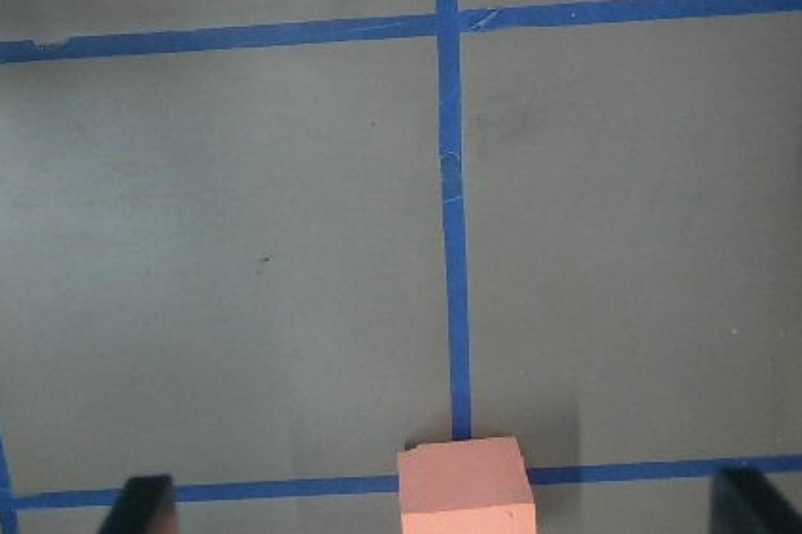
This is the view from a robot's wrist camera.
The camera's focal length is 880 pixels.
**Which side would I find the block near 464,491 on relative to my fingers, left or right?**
right

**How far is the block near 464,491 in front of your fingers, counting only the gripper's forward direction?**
24.2 cm

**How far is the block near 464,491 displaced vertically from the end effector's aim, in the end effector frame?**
down: 11.9 cm

